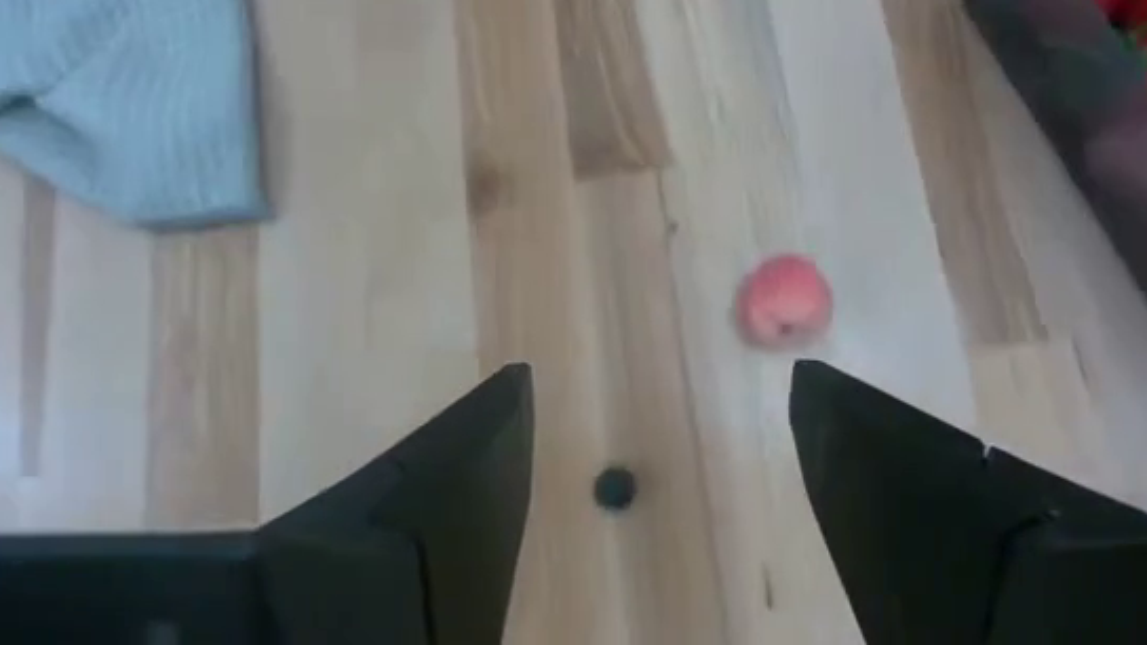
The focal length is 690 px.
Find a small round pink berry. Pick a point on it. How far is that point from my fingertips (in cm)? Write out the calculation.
Where the fingertips would meet: pixel (666, 388), depth ≈ 10.9 cm
Small round pink berry: pixel (785, 300), depth ≈ 23.1 cm
Forward = object depth - fingertip depth = 23.1 - 10.9 = 12.2 cm
Right of the fingertips ≈ 5.2 cm
Down from the fingertips ≈ -0.9 cm
Distance = √(forward² + right² + down²) = √(12.2² + 5.2² + (-0.9)²) = 13.3 cm
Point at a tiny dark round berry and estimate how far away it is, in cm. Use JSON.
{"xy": [614, 490], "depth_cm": 23.8}
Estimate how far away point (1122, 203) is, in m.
0.237
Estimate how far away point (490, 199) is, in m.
0.271
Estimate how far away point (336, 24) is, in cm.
29.5
